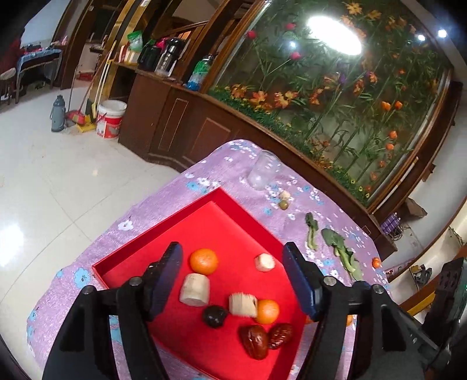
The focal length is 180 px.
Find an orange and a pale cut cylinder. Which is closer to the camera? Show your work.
Orange: pixel (203, 260), depth ≈ 19.5 cm
Pale cut cylinder: pixel (195, 288), depth ≈ 16.5 cm
Depths: 16.5 < 19.5
Closer to the camera: pale cut cylinder
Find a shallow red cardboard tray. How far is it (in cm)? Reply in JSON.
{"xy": [214, 222], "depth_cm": 28.5}
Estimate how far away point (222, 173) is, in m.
0.42
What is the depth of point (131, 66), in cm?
103.5
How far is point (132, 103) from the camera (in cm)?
121.3
